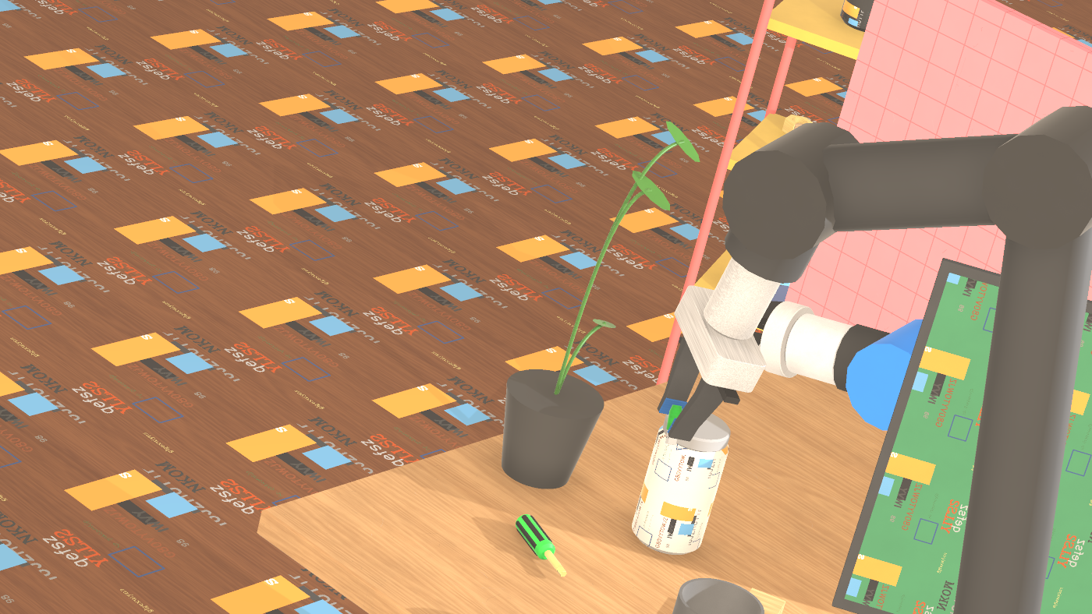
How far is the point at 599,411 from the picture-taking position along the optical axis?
3.186m

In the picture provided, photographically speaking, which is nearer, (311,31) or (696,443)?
(696,443)

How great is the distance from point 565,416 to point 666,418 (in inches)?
4.40

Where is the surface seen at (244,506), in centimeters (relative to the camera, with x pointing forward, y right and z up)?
(448.9, -44.0, -29.1)

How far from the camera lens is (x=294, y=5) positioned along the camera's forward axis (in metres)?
6.352

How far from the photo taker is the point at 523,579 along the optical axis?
3.033 metres

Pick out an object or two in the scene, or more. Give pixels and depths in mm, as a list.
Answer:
- jar (681, 488): 3106 mm

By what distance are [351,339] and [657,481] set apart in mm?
1985

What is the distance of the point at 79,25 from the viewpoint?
5.987m

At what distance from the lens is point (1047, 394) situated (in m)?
2.452

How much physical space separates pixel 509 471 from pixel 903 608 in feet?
1.763

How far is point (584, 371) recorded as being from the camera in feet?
16.882

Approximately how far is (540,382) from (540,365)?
6.283 feet

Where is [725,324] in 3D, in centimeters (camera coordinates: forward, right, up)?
(257.9, 15.0, -1.5)

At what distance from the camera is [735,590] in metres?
2.913

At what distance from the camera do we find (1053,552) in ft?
9.135

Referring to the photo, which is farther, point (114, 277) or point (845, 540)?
point (114, 277)

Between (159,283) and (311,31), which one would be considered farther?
(311,31)
